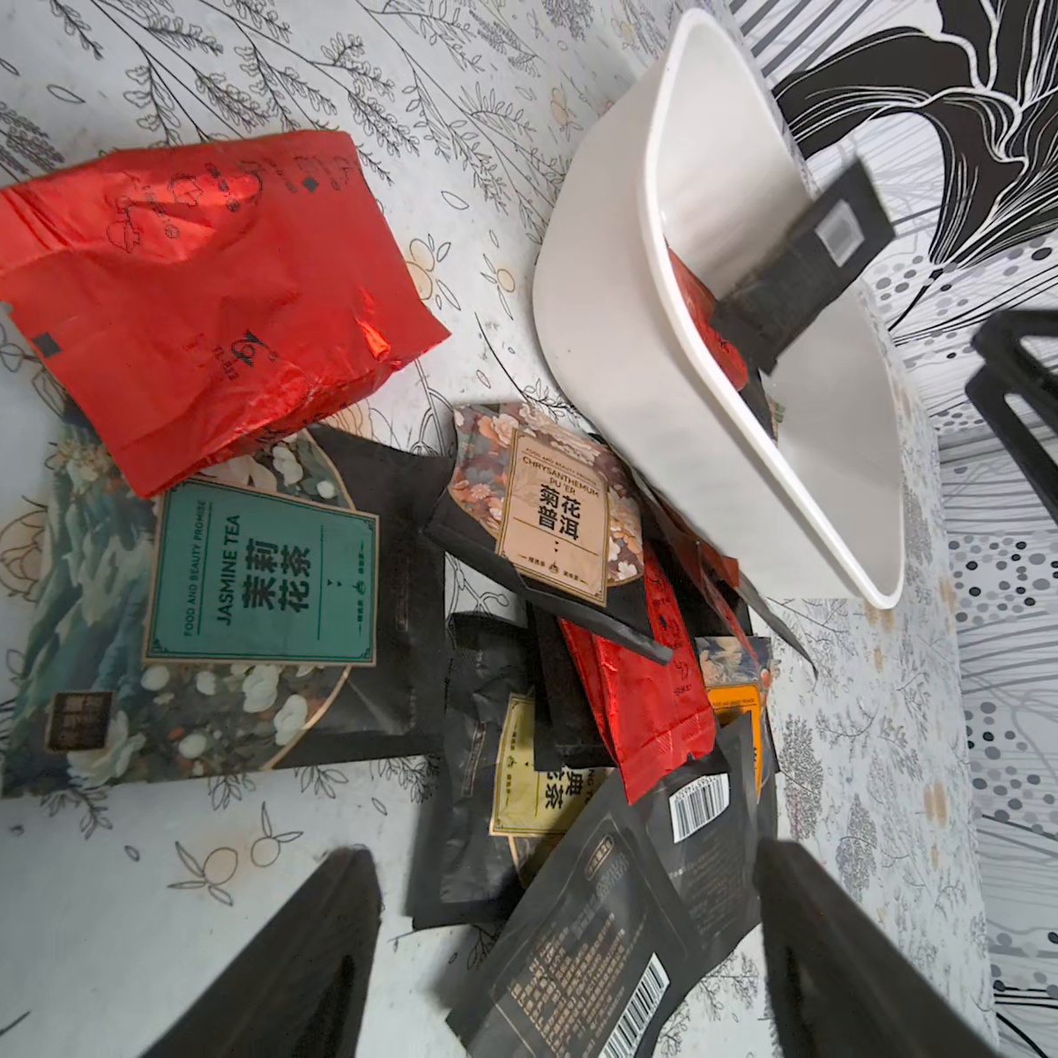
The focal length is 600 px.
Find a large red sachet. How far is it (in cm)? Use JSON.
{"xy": [194, 293], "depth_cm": 12.0}
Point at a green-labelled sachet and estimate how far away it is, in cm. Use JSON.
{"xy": [257, 586], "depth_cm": 13.2}
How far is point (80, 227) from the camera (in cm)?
11.0
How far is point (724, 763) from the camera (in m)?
0.24
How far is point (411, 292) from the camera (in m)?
0.16
